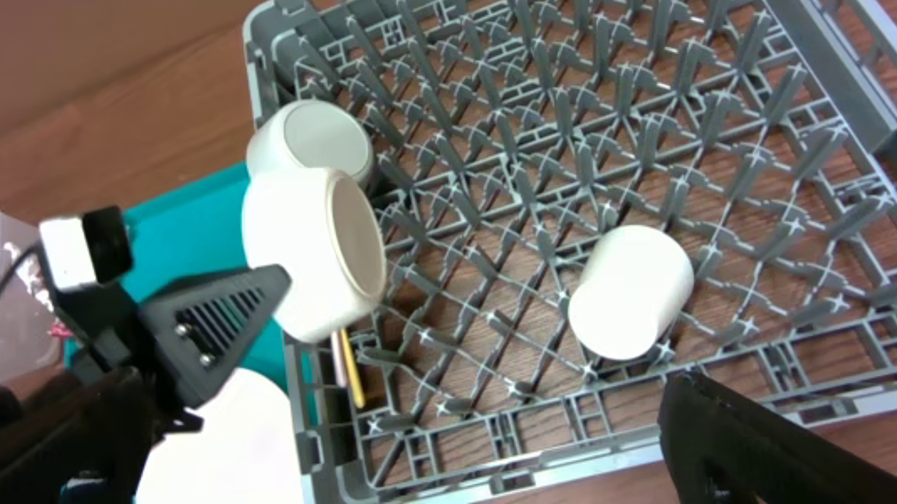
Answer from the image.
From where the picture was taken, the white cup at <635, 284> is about 34.7 cm away.
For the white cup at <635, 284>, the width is 6.4 cm.
